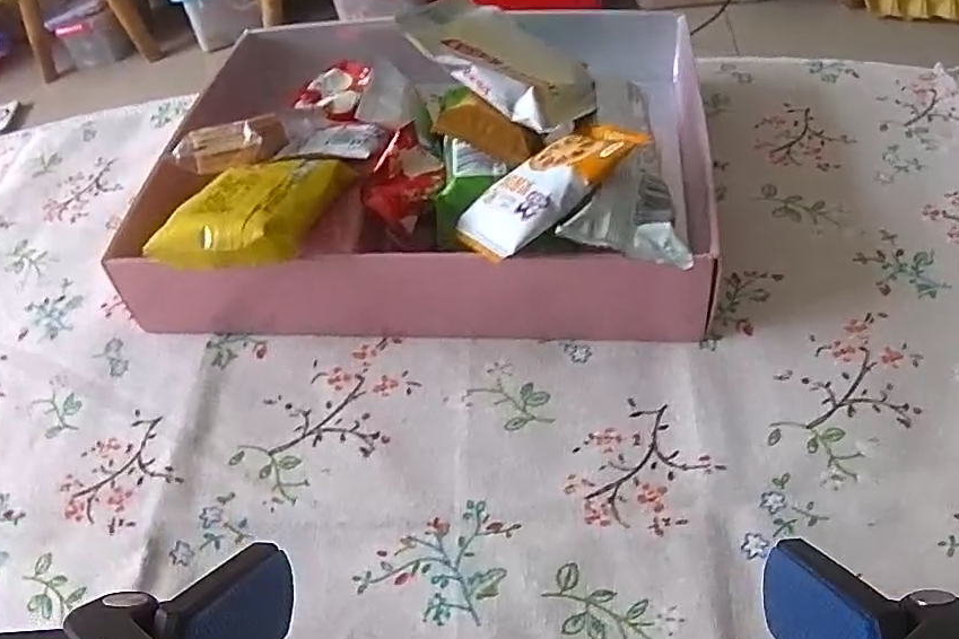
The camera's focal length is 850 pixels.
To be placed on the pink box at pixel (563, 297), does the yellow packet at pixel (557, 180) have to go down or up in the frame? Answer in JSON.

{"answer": "down"}

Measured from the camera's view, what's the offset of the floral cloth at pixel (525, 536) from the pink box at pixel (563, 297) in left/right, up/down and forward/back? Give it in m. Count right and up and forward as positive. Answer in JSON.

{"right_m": -0.014, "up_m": -0.082, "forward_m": -0.038}

